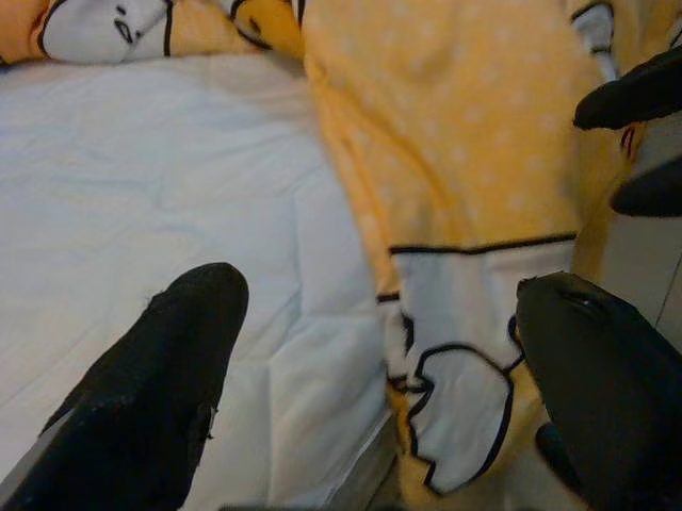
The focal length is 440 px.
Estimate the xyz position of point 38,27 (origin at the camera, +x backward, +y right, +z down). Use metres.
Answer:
(-0.384, -0.273, -0.206)

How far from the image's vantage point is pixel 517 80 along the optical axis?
0.281m

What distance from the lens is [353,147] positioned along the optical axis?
28.7cm

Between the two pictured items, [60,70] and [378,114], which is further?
[60,70]

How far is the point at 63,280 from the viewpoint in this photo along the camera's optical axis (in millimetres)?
278

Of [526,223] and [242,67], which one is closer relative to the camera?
[526,223]

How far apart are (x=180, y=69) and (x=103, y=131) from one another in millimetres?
86

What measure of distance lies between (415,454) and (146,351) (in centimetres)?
27.7

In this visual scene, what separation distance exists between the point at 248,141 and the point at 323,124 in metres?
0.059

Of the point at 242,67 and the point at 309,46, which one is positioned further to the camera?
the point at 242,67

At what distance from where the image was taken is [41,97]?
388 mm

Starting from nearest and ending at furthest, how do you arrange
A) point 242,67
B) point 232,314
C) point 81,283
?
point 232,314 < point 81,283 < point 242,67

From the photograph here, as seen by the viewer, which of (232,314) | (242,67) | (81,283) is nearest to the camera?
(232,314)

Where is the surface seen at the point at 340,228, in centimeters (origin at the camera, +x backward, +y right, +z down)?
(-28.7, -0.3, -1.9)

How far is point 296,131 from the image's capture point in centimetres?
31.8

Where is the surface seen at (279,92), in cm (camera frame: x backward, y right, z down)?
(-34.2, -5.2, -13.1)

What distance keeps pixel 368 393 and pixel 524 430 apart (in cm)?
13.2

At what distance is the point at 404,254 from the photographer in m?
0.279

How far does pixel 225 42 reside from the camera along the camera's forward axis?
0.370 metres

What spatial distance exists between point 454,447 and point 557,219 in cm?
17.2

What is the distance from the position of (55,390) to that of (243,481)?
0.382 feet

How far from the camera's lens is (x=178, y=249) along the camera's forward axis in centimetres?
27.9

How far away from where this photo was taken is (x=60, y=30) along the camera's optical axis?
38.7cm
